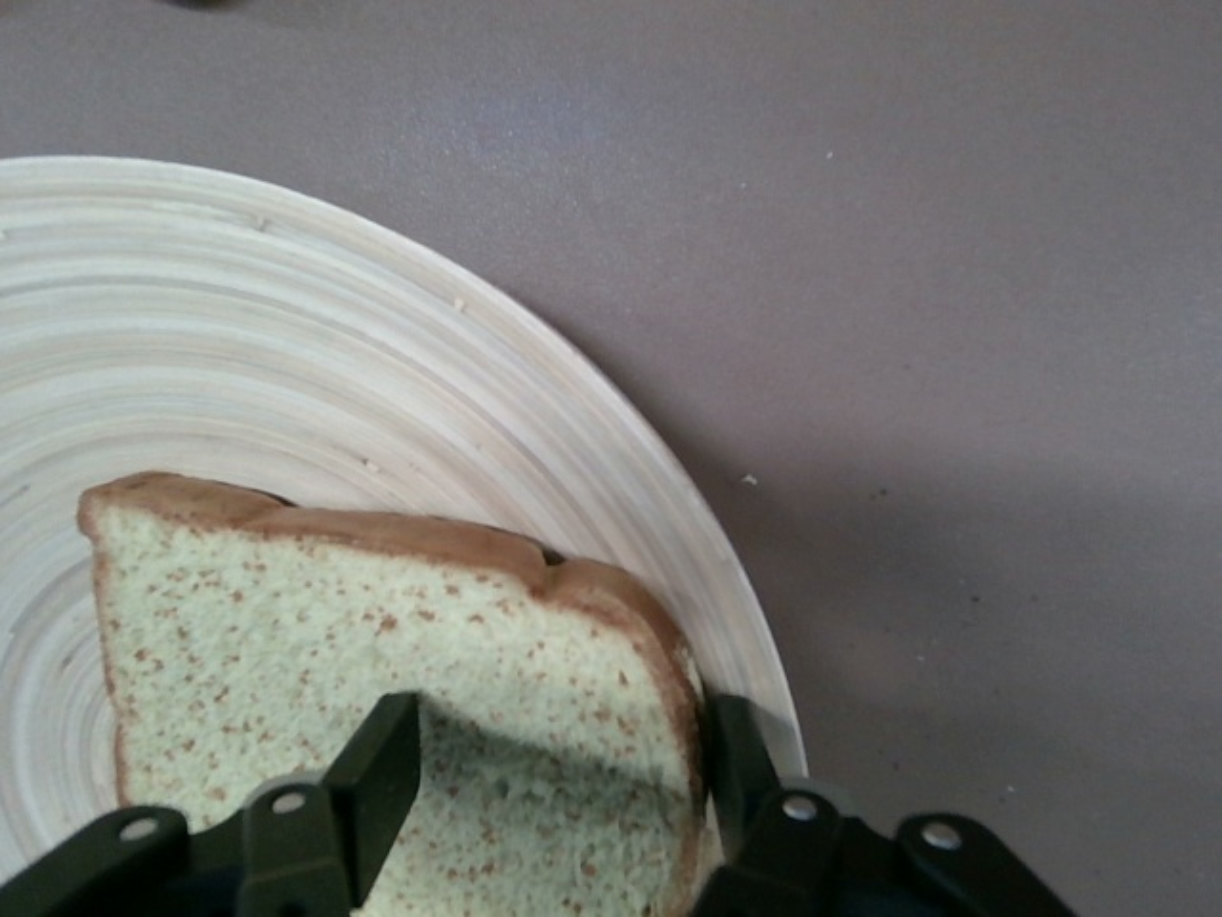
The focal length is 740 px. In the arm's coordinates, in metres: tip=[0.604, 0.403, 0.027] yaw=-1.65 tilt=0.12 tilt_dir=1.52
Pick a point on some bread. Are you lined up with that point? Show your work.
Bread: pixel (260, 619)
Going straight down, the gripper lands at: (567, 730)
Gap right in the picture ≈ -0.064 m
Gap up in the picture ≈ 0.027 m
Picture right, in the arm's axes = (cos(yaw), sin(yaw)) = (cos(-1.65), sin(-1.65)) = (-0.079, -0.997)
Picture up, in the arm's axes = (-sin(yaw), cos(yaw)) = (0.997, -0.079)
Move = gap right × picture right + gap up × picture up = -0.064 × (-0.079, -0.997) + 0.027 × (0.997, -0.079) = (0.032, 0.062) m
Target = tip + move = (0.604, 0.403) + (0.032, 0.062) = (0.636, 0.465) m
Length of the move = √(0.032² + 0.062²) = 0.070 m
Lined up (within 0.02 m)? 0.070 ≥ 0.02, so no
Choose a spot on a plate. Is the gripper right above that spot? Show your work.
Plate: pixel (205, 323)
Going straight down, the gripper lands at: (567, 730)
Gap right in the picture ≈ -0.074 m
Gap up in the picture ≈ 0.090 m
Picture right, in the arm's axes = (cos(yaw), sin(yaw)) = (cos(-1.65), sin(-1.65)) = (-0.079, -0.997)
Picture up, in the arm's axes = (-sin(yaw), cos(yaw)) = (0.997, -0.079)
Move = gap right × picture right + gap up × picture up = -0.074 × (-0.079, -0.997) + 0.090 × (0.997, -0.079) = (0.096, 0.067) m
Target = tip + move = (0.604, 0.403) + (0.096, 0.067) = (0.700, 0.470) m
Length of the move = √(0.096² + 0.067²) = 0.117 m
Lined up (within 0.02 m)? 0.117 ≥ 0.02, so no
